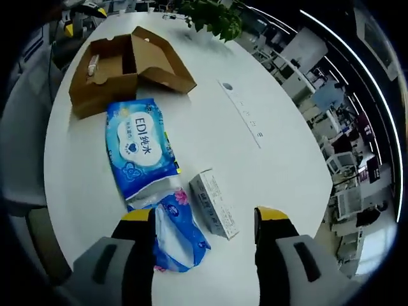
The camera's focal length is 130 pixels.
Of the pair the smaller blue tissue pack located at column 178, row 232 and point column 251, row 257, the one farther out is point column 251, row 257.
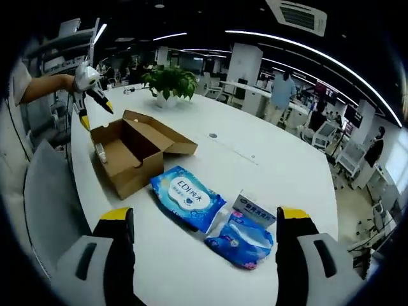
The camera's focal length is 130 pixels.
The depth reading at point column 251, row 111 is 3.06 m.
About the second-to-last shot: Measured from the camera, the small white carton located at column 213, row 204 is 0.19 m away.
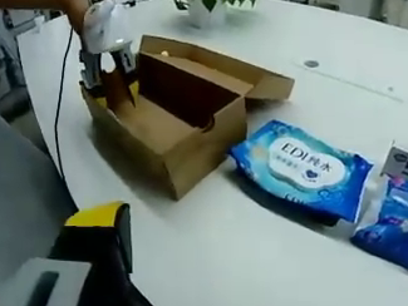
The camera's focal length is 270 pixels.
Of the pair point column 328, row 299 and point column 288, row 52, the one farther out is point column 288, row 52.
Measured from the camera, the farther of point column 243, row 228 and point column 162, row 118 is point column 162, row 118.
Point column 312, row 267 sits 0.27 m from the camera.
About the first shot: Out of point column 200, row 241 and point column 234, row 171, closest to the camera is point column 200, row 241.
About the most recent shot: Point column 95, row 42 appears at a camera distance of 0.34 m.
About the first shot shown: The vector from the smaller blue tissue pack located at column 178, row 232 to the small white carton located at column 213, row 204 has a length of 0.07 m.
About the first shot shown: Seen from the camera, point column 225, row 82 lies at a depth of 0.46 m.
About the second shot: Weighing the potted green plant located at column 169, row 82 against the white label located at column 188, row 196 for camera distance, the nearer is the white label.
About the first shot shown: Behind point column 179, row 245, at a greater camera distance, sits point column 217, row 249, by 0.07 m.
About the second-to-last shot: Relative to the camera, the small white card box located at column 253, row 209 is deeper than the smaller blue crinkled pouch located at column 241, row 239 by 0.07 m.
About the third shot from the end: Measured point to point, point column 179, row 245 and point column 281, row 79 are 4.53 m apart.
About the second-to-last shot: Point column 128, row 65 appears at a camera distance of 4.42 m.
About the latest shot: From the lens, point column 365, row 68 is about 0.55 m away.
